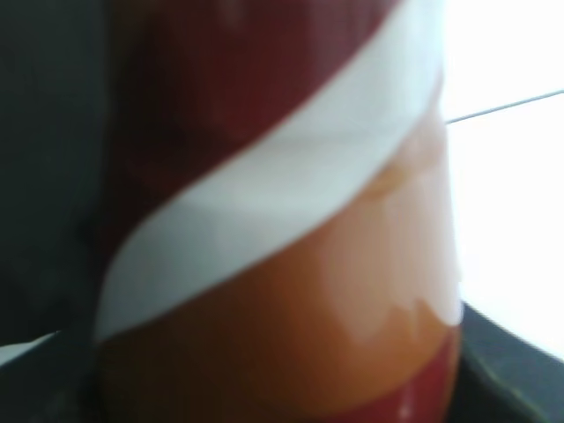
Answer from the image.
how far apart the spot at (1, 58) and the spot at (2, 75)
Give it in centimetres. Approximately 0.9cm.
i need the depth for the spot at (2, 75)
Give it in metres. Approximately 0.227m.
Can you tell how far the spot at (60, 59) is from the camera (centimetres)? Approximately 25.3cm.
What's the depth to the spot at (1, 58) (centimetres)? Approximately 22.8cm.
